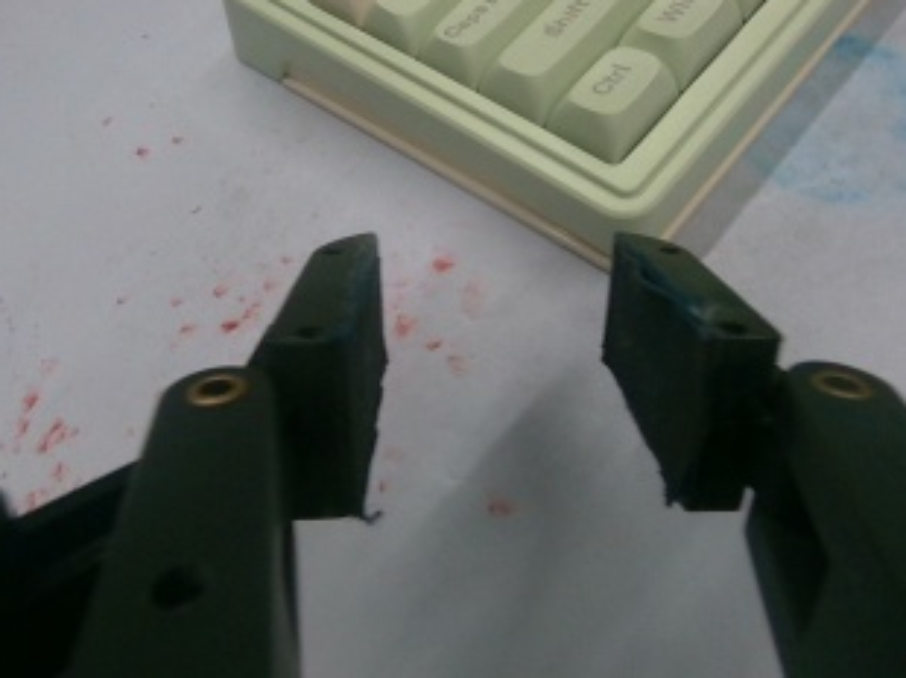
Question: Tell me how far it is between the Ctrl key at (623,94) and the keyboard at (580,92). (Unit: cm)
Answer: The distance is about 0.9 cm.

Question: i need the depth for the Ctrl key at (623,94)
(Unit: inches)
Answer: Looks like 4.9 in.

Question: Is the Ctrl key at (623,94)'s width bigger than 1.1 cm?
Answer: Yes

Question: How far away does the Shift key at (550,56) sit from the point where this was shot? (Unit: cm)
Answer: The Shift key at (550,56) sits about 13.1 cm away.

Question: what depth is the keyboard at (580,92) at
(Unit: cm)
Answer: The keyboard at (580,92) sits about 12.7 cm away.

